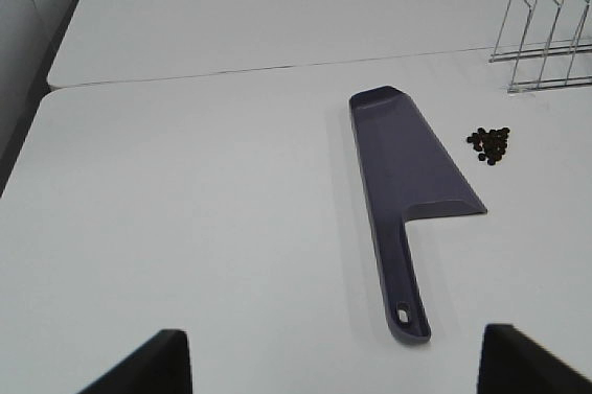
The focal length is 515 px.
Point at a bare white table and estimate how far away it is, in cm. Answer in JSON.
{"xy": [209, 230], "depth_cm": 49.1}
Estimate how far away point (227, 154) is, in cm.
56.6
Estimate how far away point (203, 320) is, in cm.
42.5
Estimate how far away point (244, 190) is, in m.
0.526
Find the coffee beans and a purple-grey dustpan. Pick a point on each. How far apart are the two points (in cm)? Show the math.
Coffee beans: at (489, 143), depth ≈ 56.6 cm
Purple-grey dustpan: at (403, 157), depth ≈ 55.1 cm
Offset across the image ≈ 9.8 cm
Depth offset = 56.6 - 55.1 = 1.5 cm
Total distance = √(offset across the image² + depth offset²) = √(9.8² + 1.5²) = 9.9 cm
